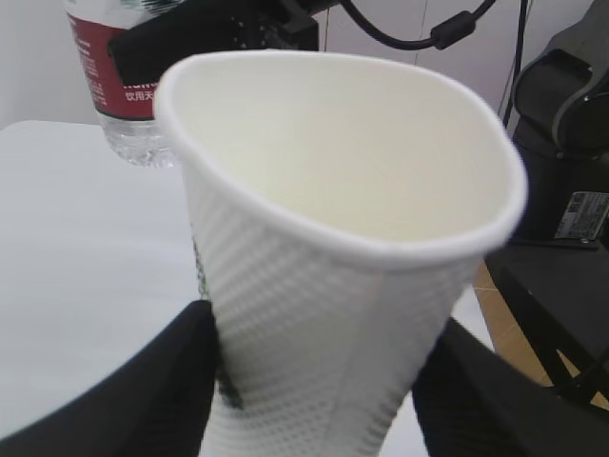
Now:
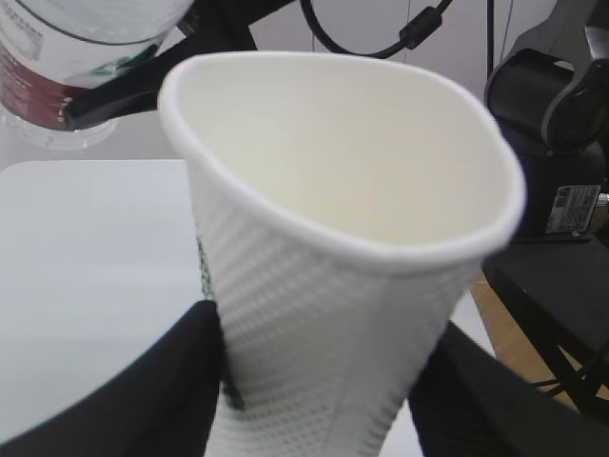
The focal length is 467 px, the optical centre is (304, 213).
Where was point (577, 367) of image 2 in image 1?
[574, 374]
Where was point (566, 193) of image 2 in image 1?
[580, 199]
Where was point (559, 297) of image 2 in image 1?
[564, 302]
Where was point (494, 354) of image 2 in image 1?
[493, 352]
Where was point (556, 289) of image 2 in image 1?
[560, 294]
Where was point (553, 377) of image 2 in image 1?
[551, 382]
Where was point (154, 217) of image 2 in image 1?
[159, 186]
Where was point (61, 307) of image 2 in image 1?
[59, 267]
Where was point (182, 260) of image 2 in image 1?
[185, 231]
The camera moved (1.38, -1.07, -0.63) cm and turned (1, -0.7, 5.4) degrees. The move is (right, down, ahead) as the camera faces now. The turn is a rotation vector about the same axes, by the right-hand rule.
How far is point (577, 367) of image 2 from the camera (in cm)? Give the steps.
In image 1: (574, 374)
Lens distortion: small
With the camera's turn undone = (574, 374) rotated by (-1, 0.7, -5.4) degrees = (598, 358)
Parallax in x = 598 - 577 = 21 px
Pixels from centre = 598 - 304 = 294 px
Depth = (focal length · move right - pixels from centre · move ahead) / parallax = (467 · 1.38 - 294 · (-0.63)) / 21 = (644.46 - (-185.22)) / 21 = 829.68 / 21 = 39.5 cm
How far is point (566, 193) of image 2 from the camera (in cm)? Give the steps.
In image 1: (580, 199)
Lens distortion: small
With the camera's turn undone = (580, 199) rotated by (-1, 0.7, -5.4) degrees = (585, 181)
Parallax in x = 585 - 566 = 19 px
Pixels from centre = 585 - 304 = 281 px
Depth = (focal length · move right - pixels from centre · move ahead) / parallax = (467 · 1.38 - 281 · (-0.63)) / 19 = (644.46 - (-177.03)) / 19 = 821.49 / 19 = 43.2 cm
